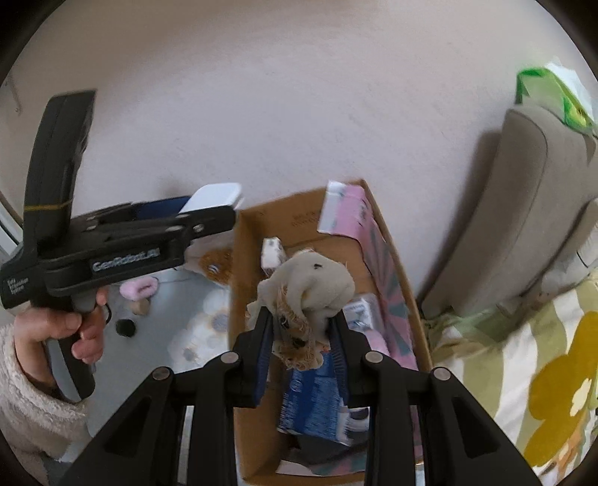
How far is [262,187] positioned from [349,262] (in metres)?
0.154

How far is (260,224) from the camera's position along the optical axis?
31.1cm

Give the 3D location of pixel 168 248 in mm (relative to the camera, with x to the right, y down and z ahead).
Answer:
(-83, -2, 132)

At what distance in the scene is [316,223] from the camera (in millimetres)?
321

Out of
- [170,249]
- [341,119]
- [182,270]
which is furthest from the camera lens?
[182,270]

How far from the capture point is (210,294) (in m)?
0.346

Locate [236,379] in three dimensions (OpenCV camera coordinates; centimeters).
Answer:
(-2.2, 4.5, 7.0)

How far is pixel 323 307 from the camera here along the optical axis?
0.104m

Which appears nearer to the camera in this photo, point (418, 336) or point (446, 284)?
point (418, 336)

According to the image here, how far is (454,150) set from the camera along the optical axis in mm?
247

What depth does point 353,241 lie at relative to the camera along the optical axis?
33.2cm

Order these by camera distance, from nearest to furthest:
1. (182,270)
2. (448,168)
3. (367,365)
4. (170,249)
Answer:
(367,365)
(170,249)
(448,168)
(182,270)

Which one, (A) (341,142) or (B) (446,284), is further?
(B) (446,284)

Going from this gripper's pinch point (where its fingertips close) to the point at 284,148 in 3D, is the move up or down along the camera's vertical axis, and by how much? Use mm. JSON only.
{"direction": "up", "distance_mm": 152}

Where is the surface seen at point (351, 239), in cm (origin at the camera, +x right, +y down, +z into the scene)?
(7.8, -1.7, 33.4)

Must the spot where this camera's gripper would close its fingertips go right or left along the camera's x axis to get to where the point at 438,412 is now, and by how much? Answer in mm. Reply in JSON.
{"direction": "right", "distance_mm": 41}

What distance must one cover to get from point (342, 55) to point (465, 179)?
0.875 ft

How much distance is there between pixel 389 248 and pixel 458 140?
0.654 ft

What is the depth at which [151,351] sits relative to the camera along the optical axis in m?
0.305

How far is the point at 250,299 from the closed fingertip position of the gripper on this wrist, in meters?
0.125

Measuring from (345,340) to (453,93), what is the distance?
299 mm

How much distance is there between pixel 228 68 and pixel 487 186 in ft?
1.210

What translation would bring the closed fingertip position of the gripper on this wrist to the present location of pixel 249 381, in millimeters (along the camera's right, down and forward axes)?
(-18, 8, -60)

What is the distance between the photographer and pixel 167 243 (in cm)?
13.0

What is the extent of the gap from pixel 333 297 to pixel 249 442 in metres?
0.160

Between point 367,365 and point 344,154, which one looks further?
point 344,154

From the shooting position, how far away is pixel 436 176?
28.3 cm
